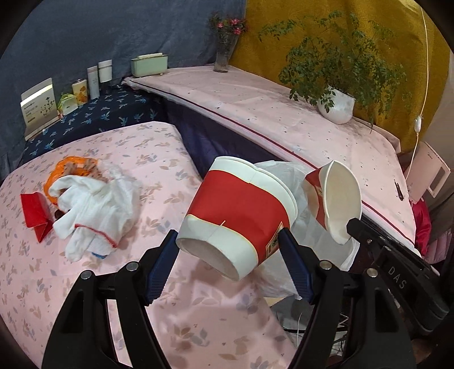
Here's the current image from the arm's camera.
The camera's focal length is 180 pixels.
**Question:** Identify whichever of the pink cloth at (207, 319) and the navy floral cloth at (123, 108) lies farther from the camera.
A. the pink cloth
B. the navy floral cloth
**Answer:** B. the navy floral cloth

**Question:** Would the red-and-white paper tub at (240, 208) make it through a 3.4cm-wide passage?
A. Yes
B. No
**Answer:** B. No

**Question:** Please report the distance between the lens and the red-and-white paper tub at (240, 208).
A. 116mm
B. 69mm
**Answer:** A. 116mm

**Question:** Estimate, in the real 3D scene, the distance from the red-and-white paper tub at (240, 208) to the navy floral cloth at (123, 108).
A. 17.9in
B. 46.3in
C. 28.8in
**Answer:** C. 28.8in

